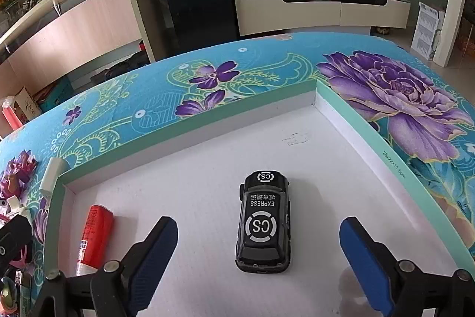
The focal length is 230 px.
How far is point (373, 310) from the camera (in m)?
0.107
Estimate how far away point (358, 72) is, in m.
0.265
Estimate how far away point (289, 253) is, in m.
0.131
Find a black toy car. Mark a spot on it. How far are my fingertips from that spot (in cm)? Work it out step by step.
Where the fingertips would meet: pixel (258, 220), depth ≈ 12.9 cm
Black toy car: pixel (263, 250), depth ≈ 11.9 cm
Ahead = object depth − fingertip depth = 11.9 − 12.9 = -1.0 cm
Right of the fingertips ≈ 0.2 cm
Down from the fingertips ≈ 1.5 cm
Straight-line distance = √(ahead² + right² + down²) = √((-1.0)² + 0.2² + 1.5²) = 1.8 cm
